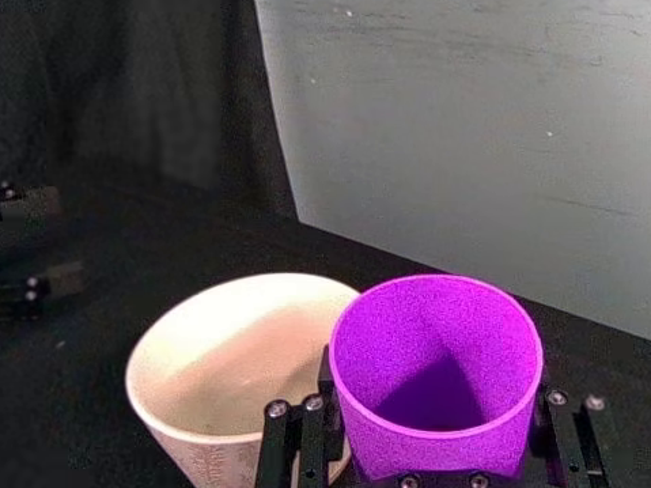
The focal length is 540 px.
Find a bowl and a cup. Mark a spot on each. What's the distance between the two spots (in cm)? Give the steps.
Bowl: at (224, 360), depth ≈ 33.7 cm
Cup: at (435, 360), depth ≈ 16.0 cm
Difference in the image plane ≈ 13.6 cm
Depth difference = 33.7 − 16.0 = 17.7 cm
Total distance = √(difference in the image plane² + depth difference²) = √(13.6² + 17.7²) = 22.3 cm
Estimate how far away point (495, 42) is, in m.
0.699
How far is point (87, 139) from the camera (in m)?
0.831
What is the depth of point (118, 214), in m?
0.613
